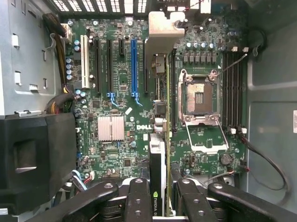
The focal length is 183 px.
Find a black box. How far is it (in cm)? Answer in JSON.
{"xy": [37, 157], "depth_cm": 19.2}
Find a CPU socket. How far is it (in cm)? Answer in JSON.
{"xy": [200, 99], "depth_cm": 32.9}
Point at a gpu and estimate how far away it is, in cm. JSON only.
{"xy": [158, 162], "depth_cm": 12.7}
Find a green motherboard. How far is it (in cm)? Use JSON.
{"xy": [116, 87], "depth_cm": 31.7}
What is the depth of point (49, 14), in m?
0.240
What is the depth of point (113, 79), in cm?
31.5
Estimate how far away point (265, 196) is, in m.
0.295
